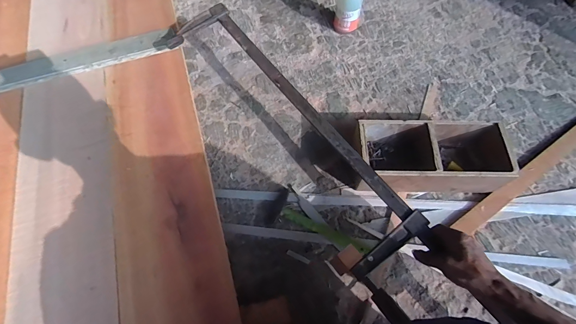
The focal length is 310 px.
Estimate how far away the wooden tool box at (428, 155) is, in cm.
67.5
